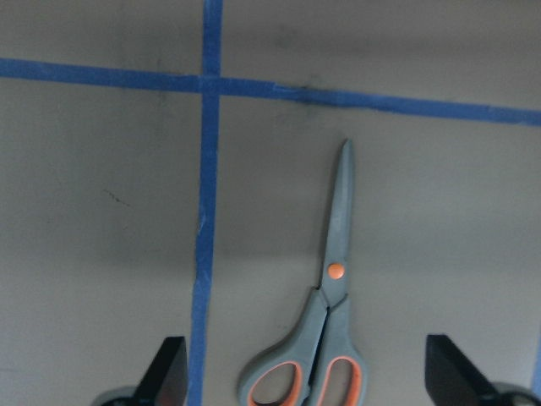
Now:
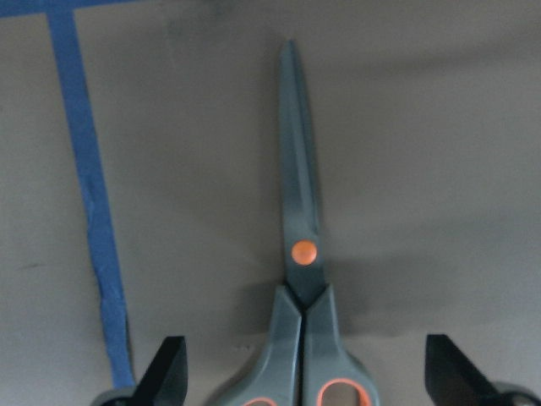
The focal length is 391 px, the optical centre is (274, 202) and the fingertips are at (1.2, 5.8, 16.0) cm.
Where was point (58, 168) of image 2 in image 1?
[189, 190]
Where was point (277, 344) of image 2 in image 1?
[307, 328]
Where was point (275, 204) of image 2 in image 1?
[322, 236]
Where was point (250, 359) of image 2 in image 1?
[286, 335]
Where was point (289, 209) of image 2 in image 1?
[331, 241]
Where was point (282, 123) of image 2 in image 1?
[337, 189]
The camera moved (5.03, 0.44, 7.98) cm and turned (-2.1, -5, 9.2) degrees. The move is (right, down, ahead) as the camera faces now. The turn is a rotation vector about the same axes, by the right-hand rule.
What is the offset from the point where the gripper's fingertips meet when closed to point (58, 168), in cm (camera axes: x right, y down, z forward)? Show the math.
Match in image 1: (189, 190)
Lens distortion: small
Corrected for the turn = (189, 190) rotated by (2.1, 5, -9.2) degrees = (222, 187)
Parallax in x = 222 - 58 = 164 px
Pixels from centre = 222 - 274 = -52 px
Depth = (focal length × move right - pixels from centre × move ahead) / parallax = (391 × 5.03 - (-52) × 7.98) / 164 = (1966.73 - (-414.96)) / 164 = 2381.69 / 164 = 14.5 cm
Right of the camera = (x - centre x) × depth / focal length = (58 - 274) × 14.5 / 391 = -8.0 cm
Down from the camera = (y - centre y) × depth / focal length = (168 - 202) × 14.5 / 391 = -1.3 cm
Offset = (right, down, depth) - fingertips = (-8.0, -1.3, 14.5) - (1.2, 5.8, 16.0) = (-9.2, -7.1, -1.5) cm
Is that point where the fingertips would close? no
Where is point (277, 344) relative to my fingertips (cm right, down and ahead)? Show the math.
Match in image 1: (307, 328)
Lens distortion: small
Corrected for the turn = (307, 328) rotated by (2.1, 5, -9.2) degrees = (360, 304)
Parallax in x = 360 - 277 = 83 px
Pixels from centre = 360 - 274 = 86 px
Depth = (focal length × move right - pixels from centre × move ahead) / parallax = (391 × 5.03 - 86 × 7.98) / 83 = (1966.73 - 686.28) / 83 = 1280.45 / 83 = 15.4 cm
Right of the camera = (x - centre x) × depth / focal length = (277 - 274) × 15.4 / 391 = 0.1 cm
Down from the camera = (y - centre y) × depth / focal length = (344 - 202) × 15.4 / 391 = 5.6 cm
Offset = (right, down, depth) - fingertips = (0.1, 5.6, 15.4) - (1.2, 5.8, 16.0) = (-1.1, -0.2, -0.6) cm
Is that point where the fingertips would close? yes
